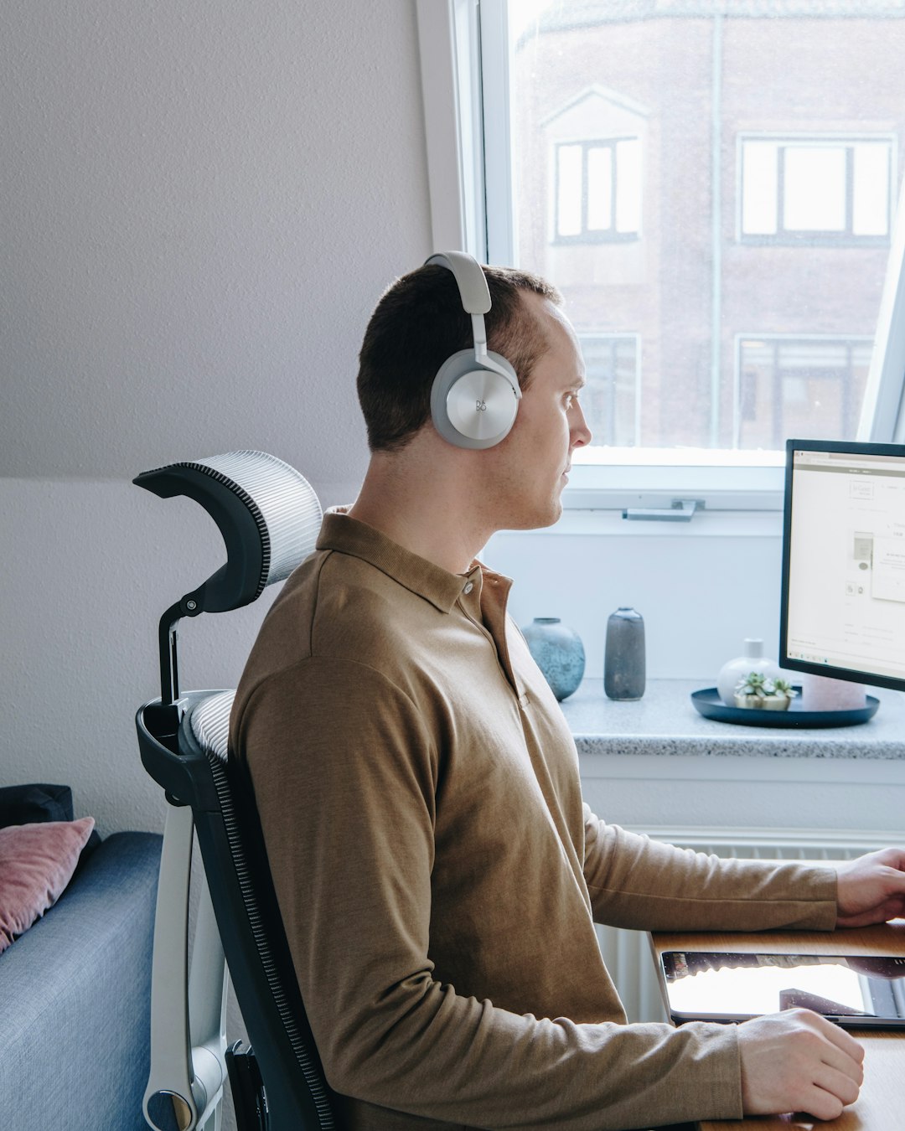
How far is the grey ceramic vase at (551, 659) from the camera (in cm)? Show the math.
Edge pixels: (534, 618), (575, 690)
Real span ≈ 14.9 cm
Span in the image = √((575 − 534)² + (690 − 618)²) = 83 px
Focal length ≈ 1110 px
Distance from the camera = focal length × real span ÷ span in the image = 1110 × 14.9 ÷ 83 = 199.3 cm
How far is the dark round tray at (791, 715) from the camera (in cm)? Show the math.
Edge pixels: (694, 707), (878, 707)
Real span ≈ 31.3 cm
Span in the image = 878 − 694 = 184 px
Distance from the camera = focal length × real span ÷ span in the image = 1110 × 31.3 ÷ 184 = 188.8 cm
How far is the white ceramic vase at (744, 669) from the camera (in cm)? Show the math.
Edge pixels: (719, 696), (776, 663)
Real span ≈ 11.6 cm
Span in the image = √((776 − 719)² + (696 − 663)²) = 66 px
Distance from the camera = focal length × real span ÷ span in the image = 1110 × 11.6 ÷ 66 = 195.1 cm
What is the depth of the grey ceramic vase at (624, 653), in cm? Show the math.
Edge pixels: (624, 607), (624, 700)
Real span ≈ 17.2 cm
Span in the image = 700 − 607 = 93 px
Distance from the camera = focal length × real span ÷ span in the image = 1110 × 17.2 ÷ 93 = 205.3 cm
